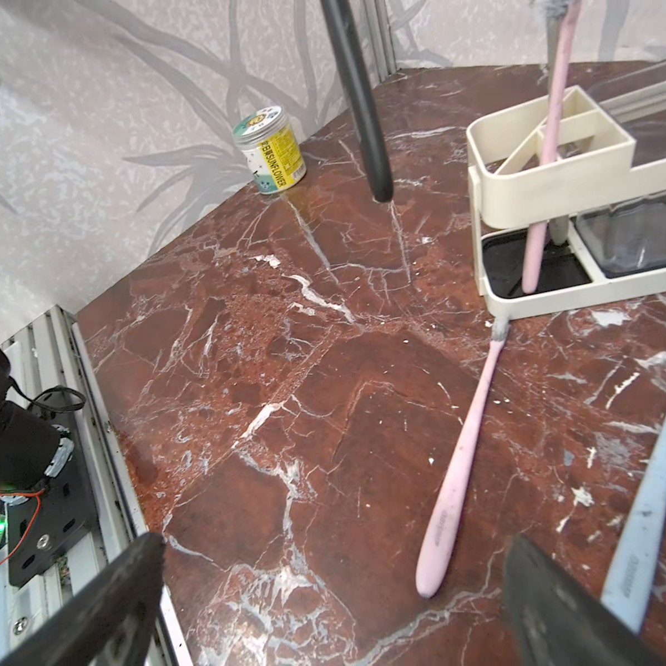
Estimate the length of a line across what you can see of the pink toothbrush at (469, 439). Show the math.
Actual span ~ 18.1 cm
Edges: (422, 596), (506, 318)
Span in the image = sqrt((506 - 422)**2 + (596 - 318)**2) = 290 px
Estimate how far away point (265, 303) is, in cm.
40.9
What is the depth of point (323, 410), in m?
0.296
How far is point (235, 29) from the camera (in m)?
0.586
